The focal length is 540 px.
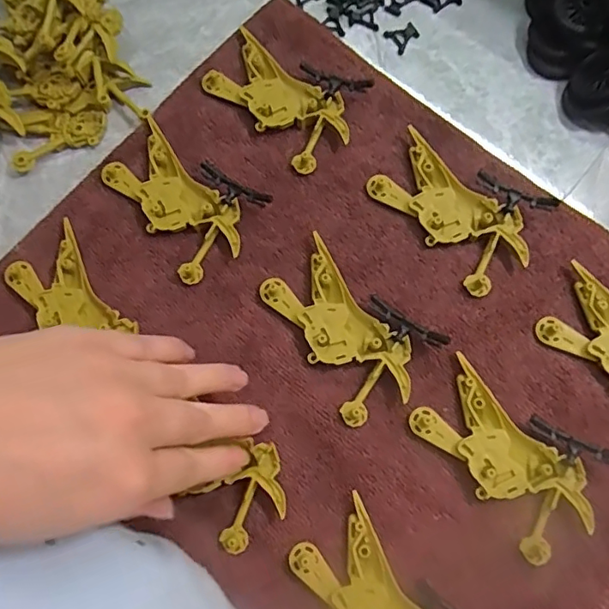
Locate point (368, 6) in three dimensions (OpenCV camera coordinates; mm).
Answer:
(44, -207, 379)

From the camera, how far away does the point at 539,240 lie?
12.98 inches

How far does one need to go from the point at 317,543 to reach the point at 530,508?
114 mm

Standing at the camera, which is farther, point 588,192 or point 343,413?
point 588,192

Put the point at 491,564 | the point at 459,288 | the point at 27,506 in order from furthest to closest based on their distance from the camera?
the point at 459,288, the point at 491,564, the point at 27,506

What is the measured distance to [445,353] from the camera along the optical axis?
311 millimetres

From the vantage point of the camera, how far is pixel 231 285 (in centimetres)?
32.6

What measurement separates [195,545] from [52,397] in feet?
0.452

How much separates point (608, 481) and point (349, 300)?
16.9 cm

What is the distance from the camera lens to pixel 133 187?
0.339m

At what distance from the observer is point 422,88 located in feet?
1.189

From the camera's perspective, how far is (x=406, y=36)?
37.1 centimetres

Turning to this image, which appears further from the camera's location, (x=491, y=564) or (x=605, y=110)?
(x=605, y=110)

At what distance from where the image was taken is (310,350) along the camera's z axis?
1.014 ft

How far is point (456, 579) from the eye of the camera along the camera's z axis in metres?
0.285

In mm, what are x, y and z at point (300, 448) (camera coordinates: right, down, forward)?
(-2, 80, 302)

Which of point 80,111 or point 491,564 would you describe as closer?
point 491,564

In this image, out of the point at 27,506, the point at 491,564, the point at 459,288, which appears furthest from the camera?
the point at 459,288

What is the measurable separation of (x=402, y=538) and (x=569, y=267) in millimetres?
184

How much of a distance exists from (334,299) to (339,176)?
8.2cm

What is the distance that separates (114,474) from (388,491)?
157mm

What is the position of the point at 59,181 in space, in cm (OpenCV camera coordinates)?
(-15.9, -8.0, 35.3)

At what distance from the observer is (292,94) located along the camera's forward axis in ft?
1.136
